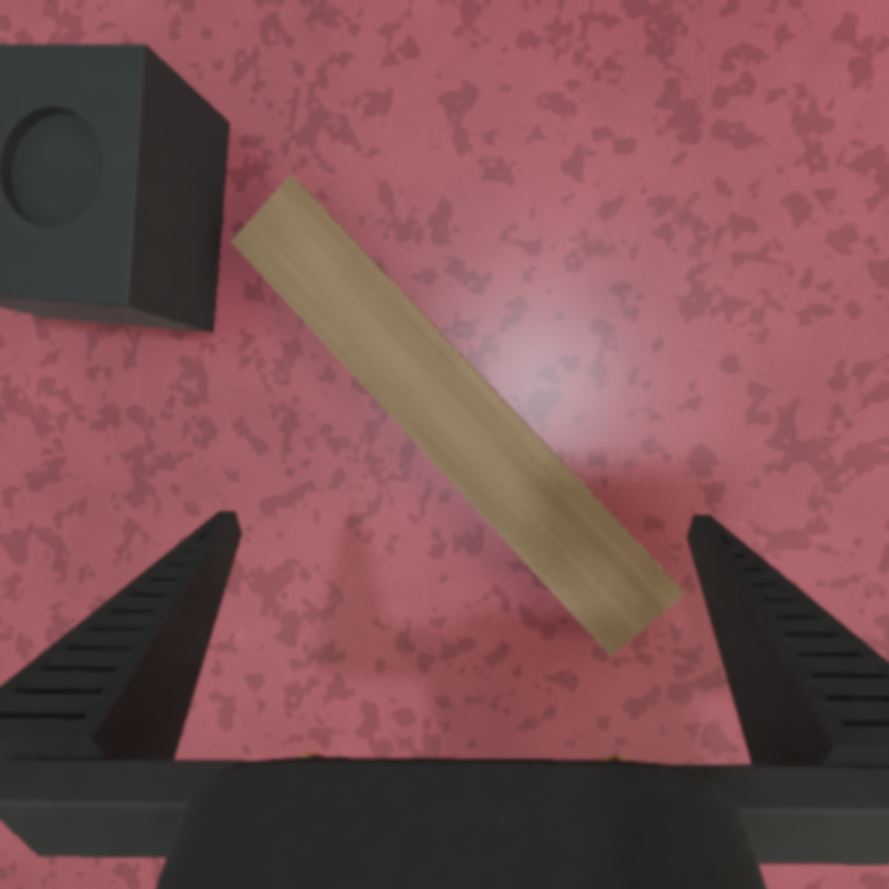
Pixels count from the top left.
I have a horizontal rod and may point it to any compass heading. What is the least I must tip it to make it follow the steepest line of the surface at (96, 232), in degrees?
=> 0 degrees
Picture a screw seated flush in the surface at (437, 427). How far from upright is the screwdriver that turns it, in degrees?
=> 0 degrees
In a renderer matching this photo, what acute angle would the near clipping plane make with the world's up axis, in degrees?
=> 78 degrees
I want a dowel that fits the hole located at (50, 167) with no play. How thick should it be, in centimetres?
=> 3.2cm
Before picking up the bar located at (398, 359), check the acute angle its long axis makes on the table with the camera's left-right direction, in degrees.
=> 47 degrees
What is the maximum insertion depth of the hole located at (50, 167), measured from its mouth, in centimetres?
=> 0.4cm
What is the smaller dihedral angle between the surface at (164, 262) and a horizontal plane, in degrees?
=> 90 degrees
